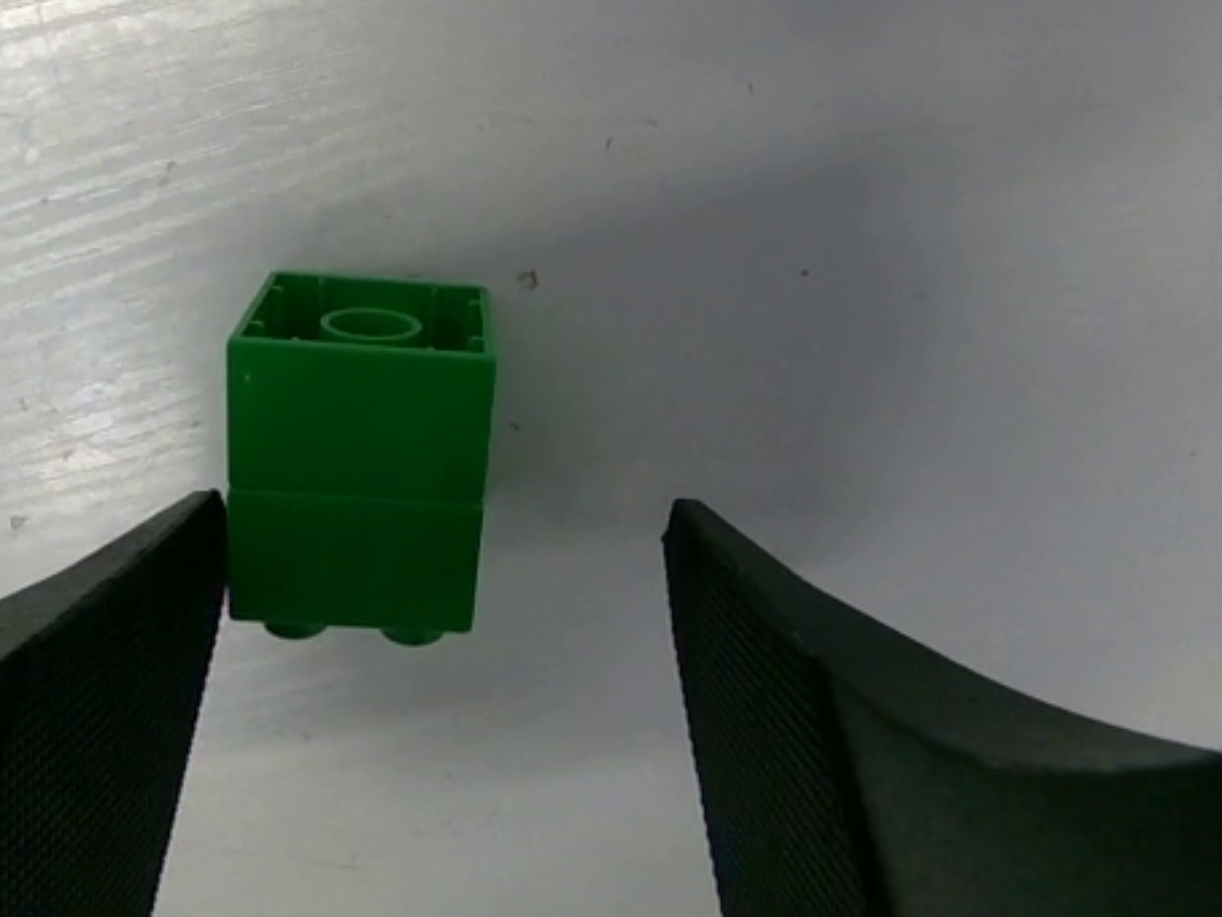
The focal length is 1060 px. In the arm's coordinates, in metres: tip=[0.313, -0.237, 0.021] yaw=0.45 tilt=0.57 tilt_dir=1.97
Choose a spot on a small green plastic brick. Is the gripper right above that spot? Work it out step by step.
Small green plastic brick: pixel (360, 395)
Spot straight below the gripper: (442, 515)
Gap right in the picture ≈ -0.009 m
Gap up in the picture ≈ 0.024 m
Picture right, in the arm's axes = (cos(yaw), sin(yaw)) = (cos(0.45), sin(0.45)) = (0.900, 0.435)
Picture up, in the arm's axes = (-sin(yaw), cos(yaw)) = (-0.435, 0.900)
Move = gap right × picture right + gap up × picture up = -0.009 × (0.900, 0.435) + 0.024 × (-0.435, 0.900) = (-0.019, 0.018) m
Target = tip + move = (0.313, -0.237) + (-0.019, 0.018) = (0.294, -0.219) m
Length of the move = √((-0.019)² + 0.018²) = 0.026 m
Lined up (within 0.02 m)? 0.026 ≥ 0.02, so no
